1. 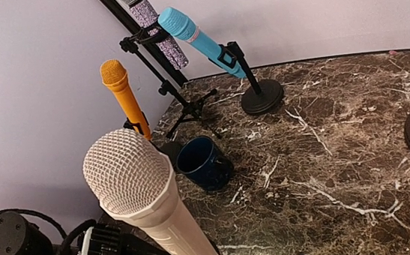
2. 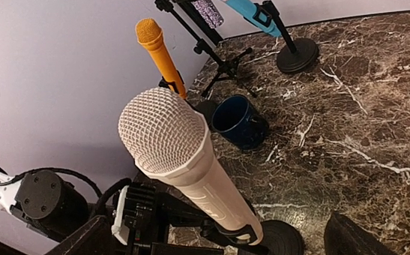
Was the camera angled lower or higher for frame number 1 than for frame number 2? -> higher
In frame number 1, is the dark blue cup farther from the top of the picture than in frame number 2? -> yes
